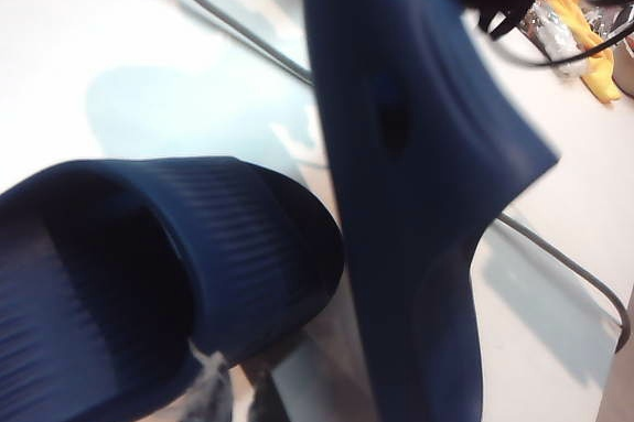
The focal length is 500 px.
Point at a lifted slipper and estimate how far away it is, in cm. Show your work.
Location: (401, 173)
Edges: (334, 193), (555, 153)
Apparent size = sqrt((555 - 334)^2 + (193 - 153)^2) = 225 px
Physical size ≈ 8.5 cm
Depth = focal length * physical size / apparent size = 500 * 8.5 / 225 = 18.9 cm
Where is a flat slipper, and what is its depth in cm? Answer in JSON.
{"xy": [95, 282], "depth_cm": 22.0}
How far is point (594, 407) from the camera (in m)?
0.39
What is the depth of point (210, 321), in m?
0.18
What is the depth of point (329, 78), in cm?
20.4
